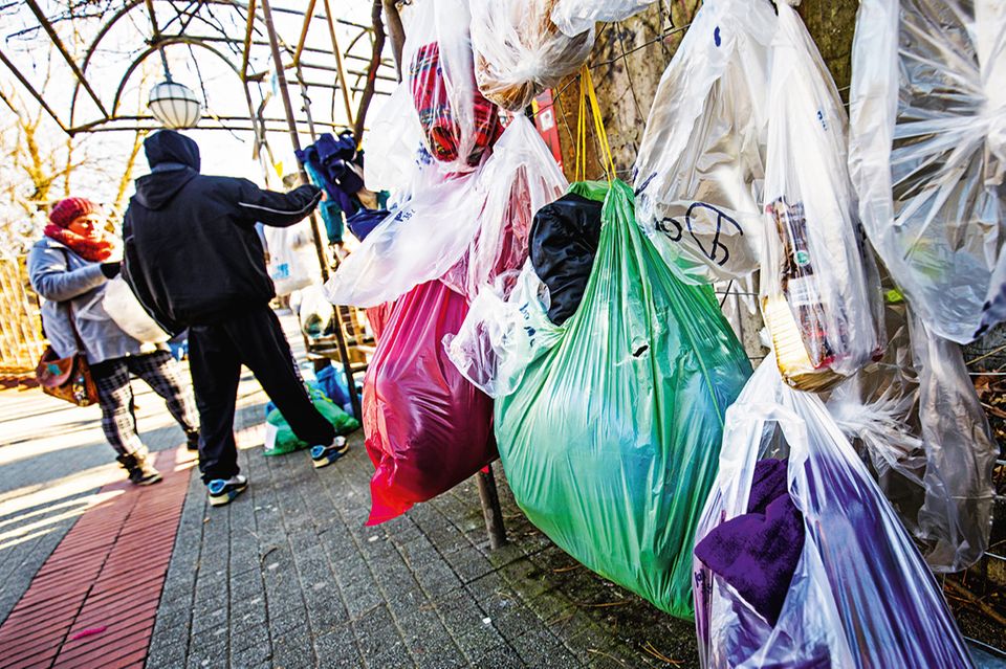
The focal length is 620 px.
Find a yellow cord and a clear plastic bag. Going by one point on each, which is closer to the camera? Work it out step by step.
Yellow cord: pixel (597, 129), depth ≈ 110.3 cm
Clear plastic bag: pixel (924, 441), depth ≈ 87.8 cm
Comparison: 87.8 < 110.3
Answer: clear plastic bag
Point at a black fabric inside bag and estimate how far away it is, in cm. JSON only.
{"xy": [565, 250], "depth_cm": 110.1}
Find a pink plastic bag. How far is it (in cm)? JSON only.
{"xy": [422, 406], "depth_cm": 129.5}
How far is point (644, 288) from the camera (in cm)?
101.1
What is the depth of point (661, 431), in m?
0.935
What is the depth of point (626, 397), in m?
0.965
